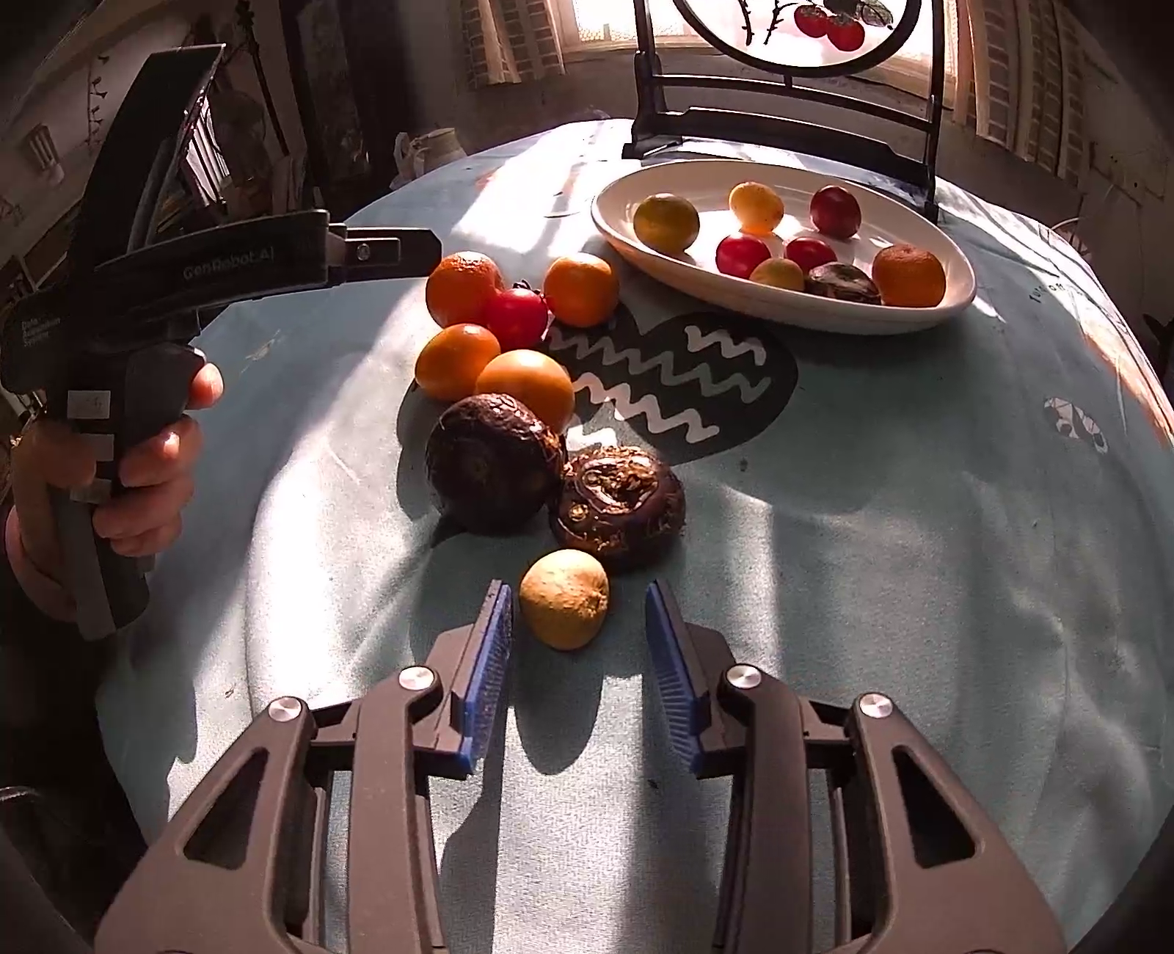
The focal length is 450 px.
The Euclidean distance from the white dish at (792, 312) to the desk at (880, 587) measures 0.12 m.
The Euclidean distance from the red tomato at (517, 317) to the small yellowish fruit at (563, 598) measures 0.15 m.
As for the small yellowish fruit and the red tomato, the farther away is the red tomato.
